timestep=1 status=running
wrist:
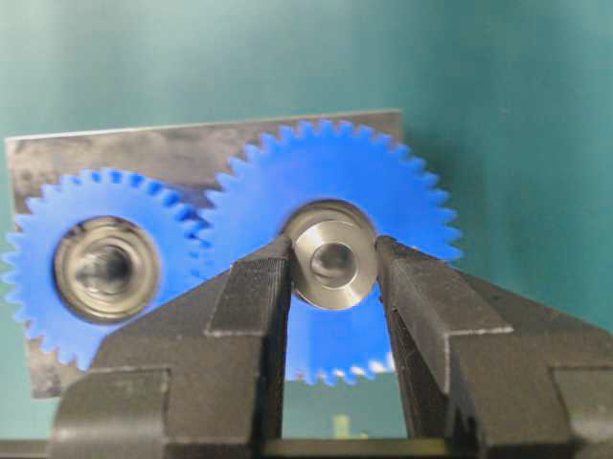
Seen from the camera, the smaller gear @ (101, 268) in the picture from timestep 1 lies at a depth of 189 millimeters.
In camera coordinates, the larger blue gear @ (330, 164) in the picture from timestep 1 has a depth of 194 millimeters.
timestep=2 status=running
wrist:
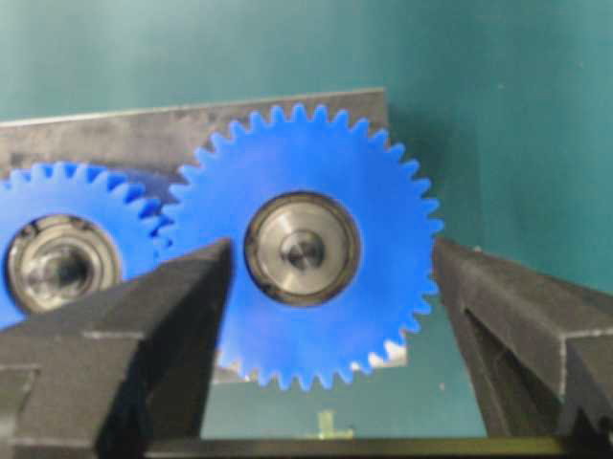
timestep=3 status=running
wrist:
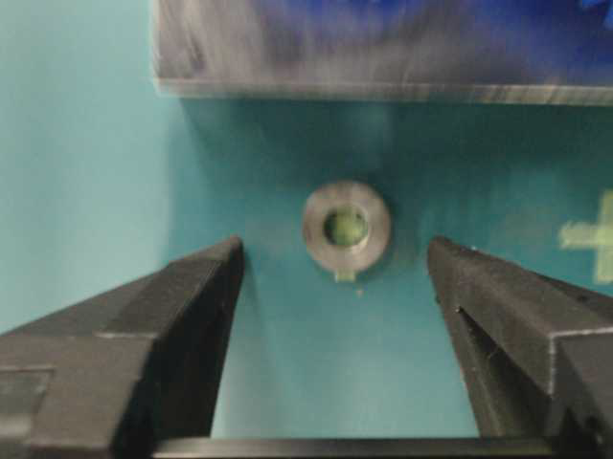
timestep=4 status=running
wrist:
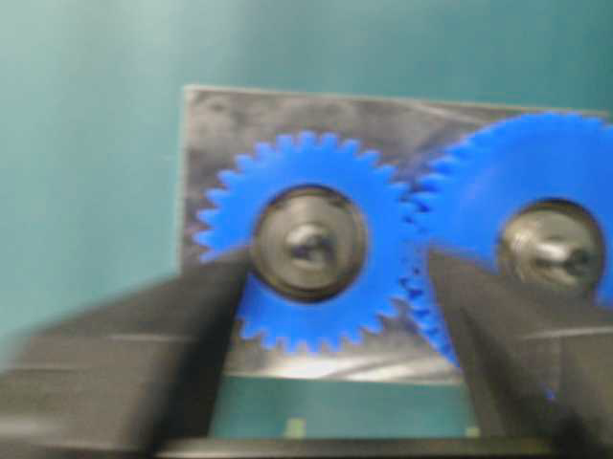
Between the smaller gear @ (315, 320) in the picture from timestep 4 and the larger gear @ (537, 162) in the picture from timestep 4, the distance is 78 millimeters.
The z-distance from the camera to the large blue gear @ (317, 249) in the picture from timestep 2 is 167 millimeters.
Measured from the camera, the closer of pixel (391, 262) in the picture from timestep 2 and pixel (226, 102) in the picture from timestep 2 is pixel (391, 262) in the picture from timestep 2.
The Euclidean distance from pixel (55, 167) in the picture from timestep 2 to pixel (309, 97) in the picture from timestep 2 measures 90 millimeters.
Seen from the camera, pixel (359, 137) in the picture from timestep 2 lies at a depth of 177 millimeters.
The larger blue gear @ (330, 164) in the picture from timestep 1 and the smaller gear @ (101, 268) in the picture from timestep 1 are 77 millimeters apart.
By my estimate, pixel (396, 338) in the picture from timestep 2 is 184 millimeters from the camera.
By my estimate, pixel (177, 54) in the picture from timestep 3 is 138 millimeters from the camera.
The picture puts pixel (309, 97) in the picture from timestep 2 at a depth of 220 millimeters.
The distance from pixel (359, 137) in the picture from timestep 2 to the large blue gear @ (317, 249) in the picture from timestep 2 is 35 millimeters.
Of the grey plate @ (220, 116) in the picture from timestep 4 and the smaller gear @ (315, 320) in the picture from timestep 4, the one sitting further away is the grey plate.
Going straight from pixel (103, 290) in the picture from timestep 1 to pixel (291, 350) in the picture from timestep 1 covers 61 millimeters.
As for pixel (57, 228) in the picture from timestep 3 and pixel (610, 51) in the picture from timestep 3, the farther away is pixel (57, 228) in the picture from timestep 3.
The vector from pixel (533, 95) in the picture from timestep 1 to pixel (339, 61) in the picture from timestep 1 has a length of 82 millimeters.
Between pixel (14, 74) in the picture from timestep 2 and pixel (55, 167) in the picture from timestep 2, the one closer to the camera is pixel (55, 167) in the picture from timestep 2.
